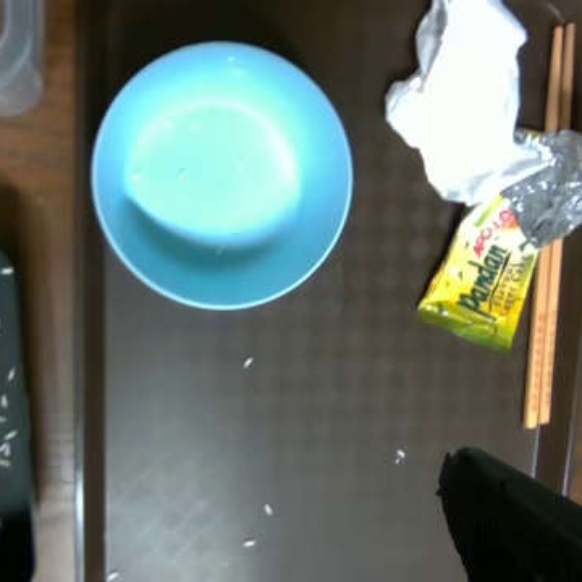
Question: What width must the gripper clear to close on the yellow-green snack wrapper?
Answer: That'd be about 5.3 centimetres.

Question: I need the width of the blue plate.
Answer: About 12.0 centimetres.

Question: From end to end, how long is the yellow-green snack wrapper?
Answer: close to 7.5 centimetres

